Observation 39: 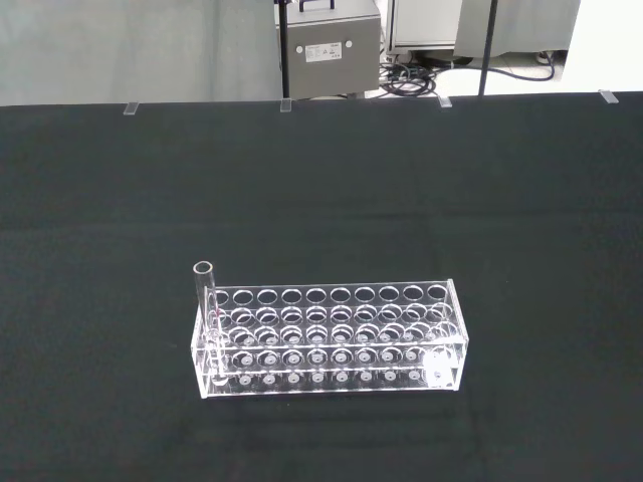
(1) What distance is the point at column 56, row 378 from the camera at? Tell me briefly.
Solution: 62.0cm or so.
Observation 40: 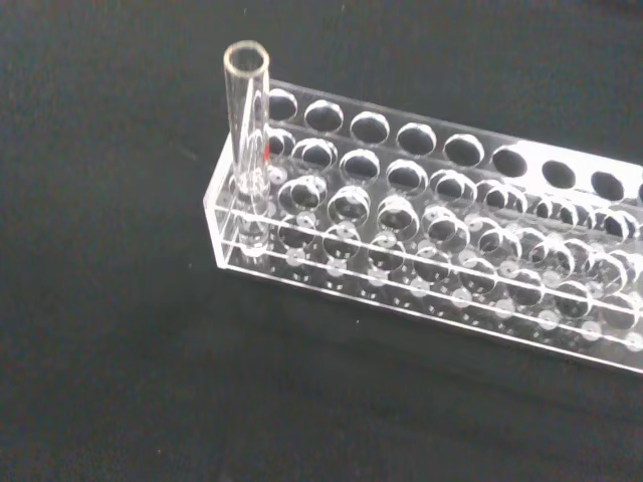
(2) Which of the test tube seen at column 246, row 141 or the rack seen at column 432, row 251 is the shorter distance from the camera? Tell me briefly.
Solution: Closer: the test tube
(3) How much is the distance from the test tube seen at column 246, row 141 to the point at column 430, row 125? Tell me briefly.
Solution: About 10.4cm apart.
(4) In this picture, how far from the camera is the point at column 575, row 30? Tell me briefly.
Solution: About 45.0cm.
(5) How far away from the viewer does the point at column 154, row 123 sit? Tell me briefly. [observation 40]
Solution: Roughly 38.7cm from the viewpoint.
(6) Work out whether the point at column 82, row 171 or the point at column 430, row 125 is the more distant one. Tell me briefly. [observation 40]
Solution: Probably the point at column 82, row 171.
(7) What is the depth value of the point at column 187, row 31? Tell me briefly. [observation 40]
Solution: Approximately 42.4cm.
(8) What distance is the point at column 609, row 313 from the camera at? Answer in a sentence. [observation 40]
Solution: I'd say 32.4cm.
